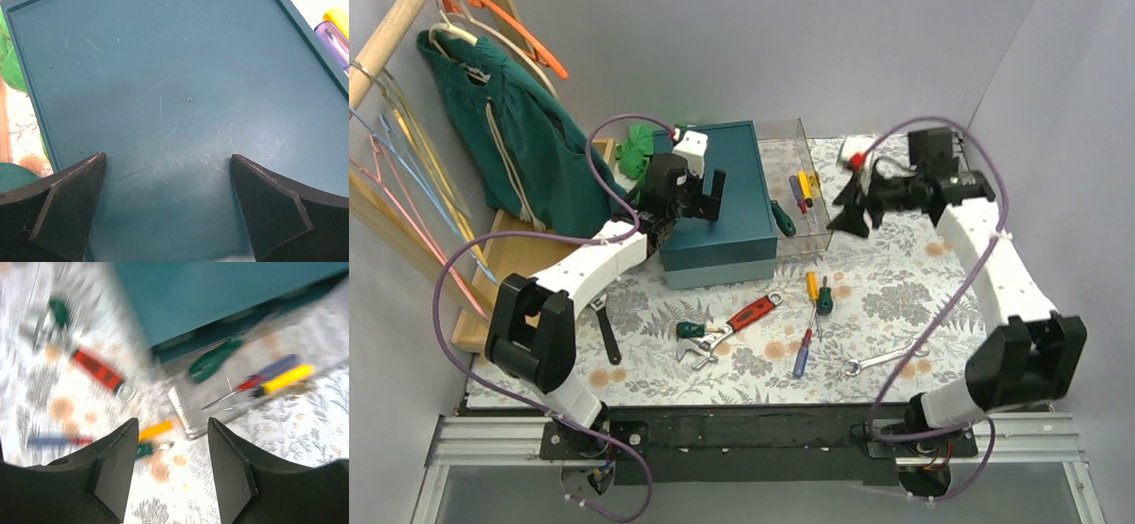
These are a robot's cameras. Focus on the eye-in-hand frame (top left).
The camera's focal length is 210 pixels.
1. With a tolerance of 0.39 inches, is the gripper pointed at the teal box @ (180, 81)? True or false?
False
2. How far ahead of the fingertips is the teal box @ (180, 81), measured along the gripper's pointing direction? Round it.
2 inches
